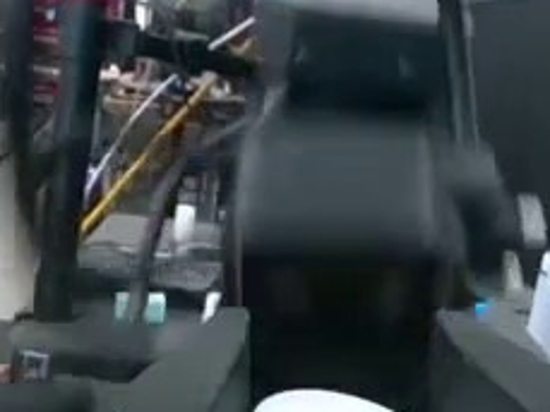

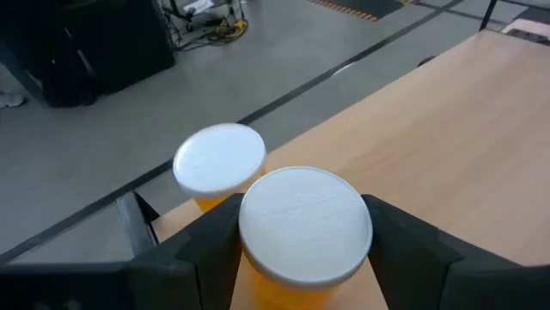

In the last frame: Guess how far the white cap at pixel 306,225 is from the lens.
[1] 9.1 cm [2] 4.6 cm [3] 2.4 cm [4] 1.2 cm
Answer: 1
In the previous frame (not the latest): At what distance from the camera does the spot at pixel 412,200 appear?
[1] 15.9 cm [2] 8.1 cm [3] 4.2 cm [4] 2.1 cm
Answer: 1
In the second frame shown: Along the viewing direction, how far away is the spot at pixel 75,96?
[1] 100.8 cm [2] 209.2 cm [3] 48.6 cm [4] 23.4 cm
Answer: 2
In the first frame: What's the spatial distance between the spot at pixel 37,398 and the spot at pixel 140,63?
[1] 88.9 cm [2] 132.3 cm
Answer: 1
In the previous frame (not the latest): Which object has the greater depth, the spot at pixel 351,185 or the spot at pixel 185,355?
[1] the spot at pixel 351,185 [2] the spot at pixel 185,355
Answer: 1
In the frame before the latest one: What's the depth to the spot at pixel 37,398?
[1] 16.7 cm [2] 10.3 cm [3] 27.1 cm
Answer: 1
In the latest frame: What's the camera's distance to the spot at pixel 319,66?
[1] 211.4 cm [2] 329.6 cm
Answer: 1
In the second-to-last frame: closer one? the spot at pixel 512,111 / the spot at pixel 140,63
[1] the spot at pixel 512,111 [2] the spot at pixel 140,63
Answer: 2
